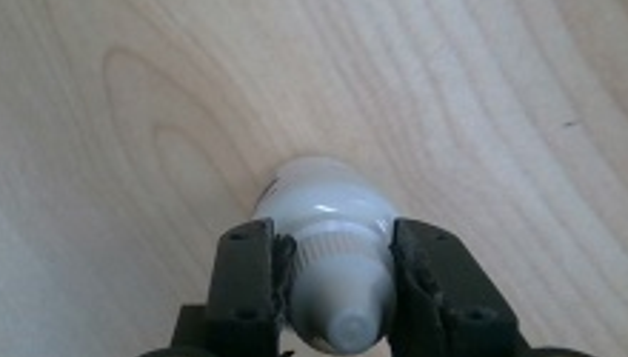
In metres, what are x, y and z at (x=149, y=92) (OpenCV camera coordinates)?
(-0.041, -0.021, 0.155)

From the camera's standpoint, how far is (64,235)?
158 millimetres

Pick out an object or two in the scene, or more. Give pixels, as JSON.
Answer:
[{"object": "small white bottle", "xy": [326, 221]}]

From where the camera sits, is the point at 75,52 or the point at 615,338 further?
the point at 615,338

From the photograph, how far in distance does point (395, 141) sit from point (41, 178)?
0.298 feet

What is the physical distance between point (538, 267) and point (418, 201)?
0.125 ft

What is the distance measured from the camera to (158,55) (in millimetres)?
155

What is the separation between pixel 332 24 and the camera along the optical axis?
15.7 centimetres

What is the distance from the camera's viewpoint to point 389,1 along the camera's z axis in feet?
0.52

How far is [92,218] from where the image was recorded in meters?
0.16

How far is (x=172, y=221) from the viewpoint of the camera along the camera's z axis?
16.0cm

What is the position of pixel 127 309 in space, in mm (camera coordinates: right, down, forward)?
(-50, 35, 161)

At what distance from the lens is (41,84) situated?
153 mm

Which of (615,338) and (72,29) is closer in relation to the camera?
(72,29)

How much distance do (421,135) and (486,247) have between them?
0.04 meters

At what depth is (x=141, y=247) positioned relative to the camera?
160mm

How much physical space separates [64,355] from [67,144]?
5.7 cm
